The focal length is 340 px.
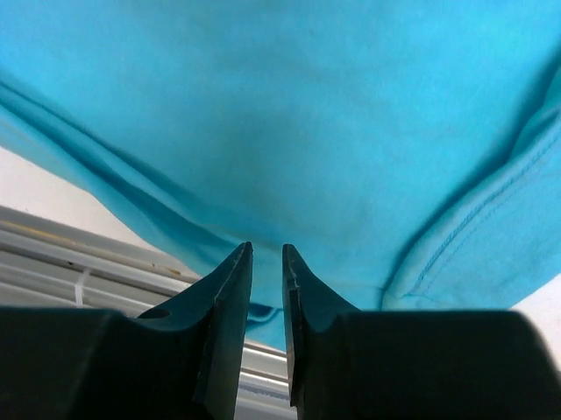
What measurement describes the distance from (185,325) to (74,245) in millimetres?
168

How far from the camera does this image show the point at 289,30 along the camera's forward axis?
4.74 inches

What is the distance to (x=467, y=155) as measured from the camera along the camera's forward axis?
141 mm

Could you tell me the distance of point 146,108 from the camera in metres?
0.140

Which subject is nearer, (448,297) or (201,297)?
(201,297)

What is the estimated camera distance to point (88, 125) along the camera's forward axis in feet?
0.481

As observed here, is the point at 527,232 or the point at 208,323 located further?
the point at 527,232

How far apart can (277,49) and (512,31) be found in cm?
8.0

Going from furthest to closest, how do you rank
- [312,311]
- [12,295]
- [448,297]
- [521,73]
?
[12,295]
[448,297]
[521,73]
[312,311]

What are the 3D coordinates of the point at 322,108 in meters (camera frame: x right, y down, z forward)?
(0.016, -0.042, 0.135)

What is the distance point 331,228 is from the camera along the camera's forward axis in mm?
168

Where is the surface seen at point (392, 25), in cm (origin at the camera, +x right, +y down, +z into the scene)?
(3.8, -6.5, 11.7)

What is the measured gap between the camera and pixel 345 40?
0.397 ft

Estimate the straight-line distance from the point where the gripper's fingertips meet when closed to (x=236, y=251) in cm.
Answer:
1.4

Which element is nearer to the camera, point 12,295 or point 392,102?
point 392,102

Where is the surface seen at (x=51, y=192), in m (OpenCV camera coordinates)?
(-0.114, -0.011, 0.169)

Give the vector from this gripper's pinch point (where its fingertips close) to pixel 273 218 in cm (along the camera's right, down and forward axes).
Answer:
(0.3, -1.5, 1.7)

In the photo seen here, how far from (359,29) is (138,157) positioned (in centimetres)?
10.5

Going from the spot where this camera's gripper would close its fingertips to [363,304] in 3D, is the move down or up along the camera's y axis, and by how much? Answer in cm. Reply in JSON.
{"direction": "down", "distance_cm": 3.4}

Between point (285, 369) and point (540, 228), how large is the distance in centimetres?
17.9

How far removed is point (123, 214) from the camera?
16.5 centimetres

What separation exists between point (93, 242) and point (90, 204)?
0.032 metres

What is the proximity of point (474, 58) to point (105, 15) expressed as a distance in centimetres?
13.3

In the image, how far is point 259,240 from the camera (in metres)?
0.174

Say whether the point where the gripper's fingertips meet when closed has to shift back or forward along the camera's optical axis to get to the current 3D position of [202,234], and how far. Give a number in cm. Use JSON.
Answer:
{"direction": "forward", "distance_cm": 2.5}

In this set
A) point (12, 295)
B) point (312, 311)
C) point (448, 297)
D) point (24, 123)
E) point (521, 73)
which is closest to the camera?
point (312, 311)

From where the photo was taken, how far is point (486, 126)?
0.438 ft
